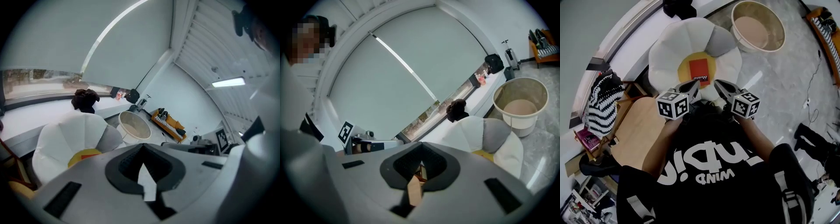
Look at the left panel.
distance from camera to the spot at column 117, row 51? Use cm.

61.9 cm

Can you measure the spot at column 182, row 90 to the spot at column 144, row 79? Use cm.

179.8 cm

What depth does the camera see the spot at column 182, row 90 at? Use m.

2.586 m

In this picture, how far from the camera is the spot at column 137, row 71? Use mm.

1412 mm

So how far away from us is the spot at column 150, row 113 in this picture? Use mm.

3147 mm

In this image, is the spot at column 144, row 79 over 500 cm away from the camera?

no

